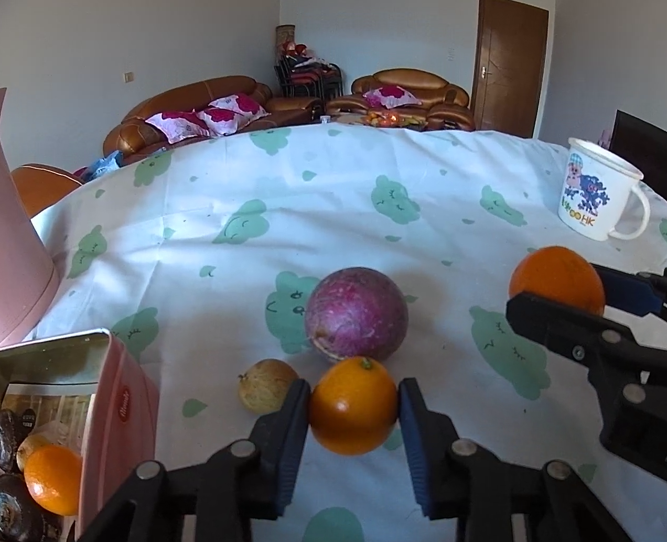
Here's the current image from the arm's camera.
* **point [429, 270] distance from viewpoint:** 8.8 in
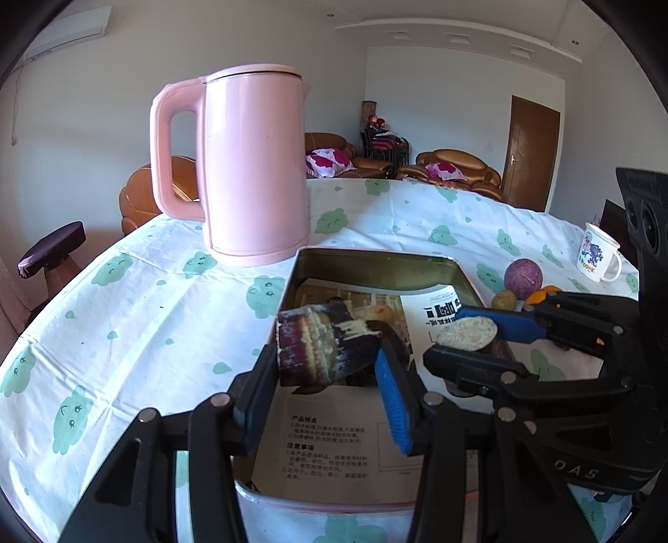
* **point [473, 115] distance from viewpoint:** 113.1 in
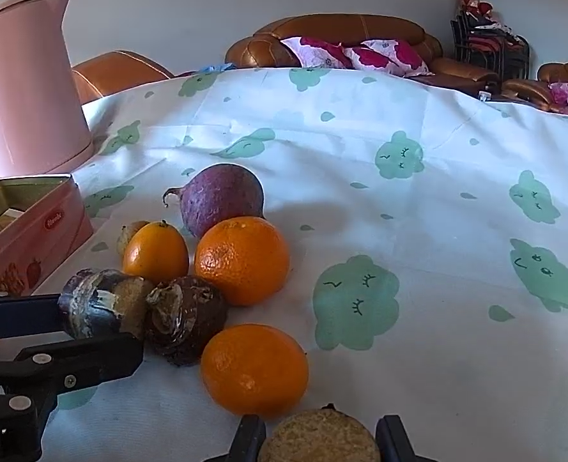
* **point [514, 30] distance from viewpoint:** 128.2 in
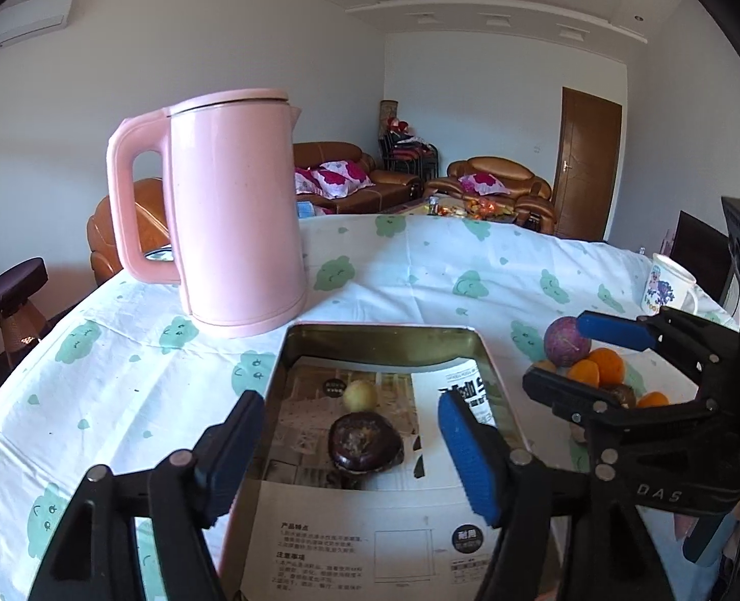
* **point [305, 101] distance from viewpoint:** 111.1 in
